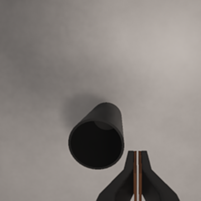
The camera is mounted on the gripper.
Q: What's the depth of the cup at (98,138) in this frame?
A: 37.7 cm
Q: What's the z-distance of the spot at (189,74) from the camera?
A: 35.9 cm
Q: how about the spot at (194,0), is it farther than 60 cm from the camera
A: no
